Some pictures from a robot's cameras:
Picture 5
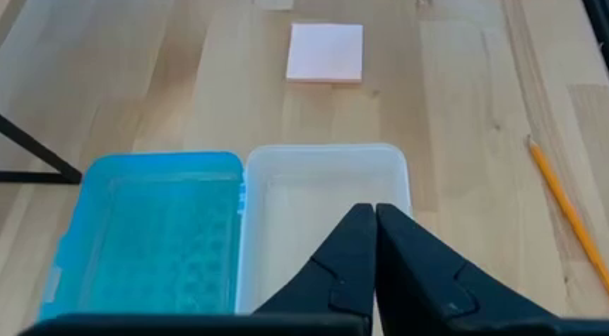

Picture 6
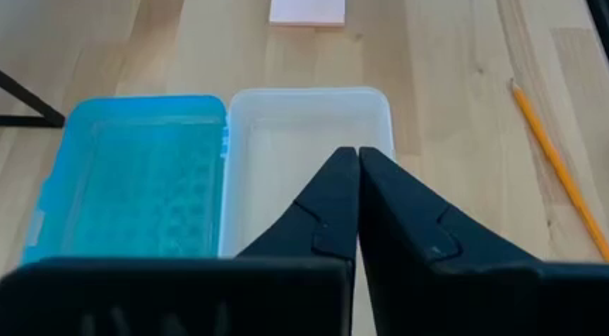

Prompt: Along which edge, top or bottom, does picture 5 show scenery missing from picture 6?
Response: top

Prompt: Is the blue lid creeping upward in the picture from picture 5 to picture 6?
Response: yes

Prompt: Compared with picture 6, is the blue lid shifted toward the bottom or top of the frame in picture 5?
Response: bottom

